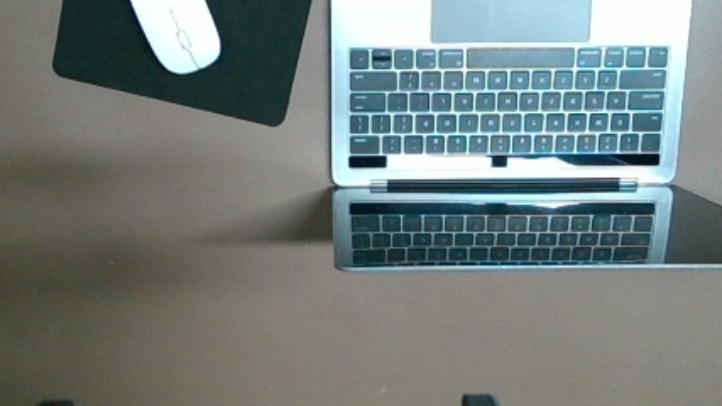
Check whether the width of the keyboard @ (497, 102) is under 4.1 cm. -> Nope.
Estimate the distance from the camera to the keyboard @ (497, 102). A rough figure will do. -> 56 cm.
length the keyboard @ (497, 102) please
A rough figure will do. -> 27 cm.
